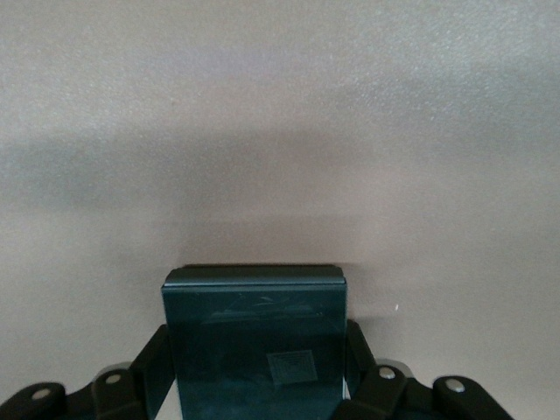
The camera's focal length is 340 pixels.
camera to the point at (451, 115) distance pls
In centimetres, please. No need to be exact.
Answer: 12
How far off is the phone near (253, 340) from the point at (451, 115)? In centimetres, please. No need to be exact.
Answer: 11
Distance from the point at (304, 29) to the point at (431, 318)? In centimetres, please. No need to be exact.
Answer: 13
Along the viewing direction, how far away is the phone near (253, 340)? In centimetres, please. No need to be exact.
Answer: 13
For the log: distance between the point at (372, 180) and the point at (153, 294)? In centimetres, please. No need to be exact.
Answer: 11
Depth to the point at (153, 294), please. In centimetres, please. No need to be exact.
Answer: 15
